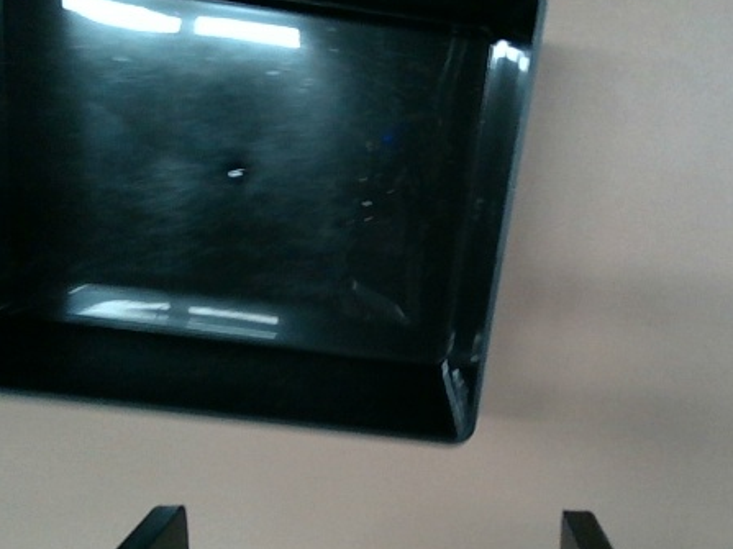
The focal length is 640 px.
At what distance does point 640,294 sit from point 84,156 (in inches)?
14.82

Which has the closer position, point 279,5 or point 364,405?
point 364,405

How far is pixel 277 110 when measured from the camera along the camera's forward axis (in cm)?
40.7

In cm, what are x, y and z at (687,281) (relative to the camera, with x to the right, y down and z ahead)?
(21.8, 0.4, 41.3)

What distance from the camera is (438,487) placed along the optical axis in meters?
0.459

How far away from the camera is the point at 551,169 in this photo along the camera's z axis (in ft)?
1.325

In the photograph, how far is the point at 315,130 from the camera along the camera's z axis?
40.8cm

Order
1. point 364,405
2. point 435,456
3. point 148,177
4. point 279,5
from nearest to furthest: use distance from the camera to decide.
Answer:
point 364,405 → point 279,5 → point 148,177 → point 435,456

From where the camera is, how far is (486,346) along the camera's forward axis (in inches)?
12.71

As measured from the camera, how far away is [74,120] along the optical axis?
16.51 inches

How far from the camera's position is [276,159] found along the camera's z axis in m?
0.414

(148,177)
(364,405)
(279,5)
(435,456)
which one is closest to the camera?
(364,405)

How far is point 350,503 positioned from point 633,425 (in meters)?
0.215

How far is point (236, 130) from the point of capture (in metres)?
0.412

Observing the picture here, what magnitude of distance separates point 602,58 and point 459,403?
0.231m

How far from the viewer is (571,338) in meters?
0.427

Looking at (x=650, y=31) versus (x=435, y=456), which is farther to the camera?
(x=435, y=456)

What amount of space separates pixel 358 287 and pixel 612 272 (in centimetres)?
17.1

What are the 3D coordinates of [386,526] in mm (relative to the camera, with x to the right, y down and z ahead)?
(15, 189, 468)

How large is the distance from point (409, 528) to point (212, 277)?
0.233 m

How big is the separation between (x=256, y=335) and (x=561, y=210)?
8.71 inches

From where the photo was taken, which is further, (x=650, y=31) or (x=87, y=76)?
(x=87, y=76)

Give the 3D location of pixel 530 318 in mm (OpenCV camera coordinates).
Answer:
(113, 30, 426)
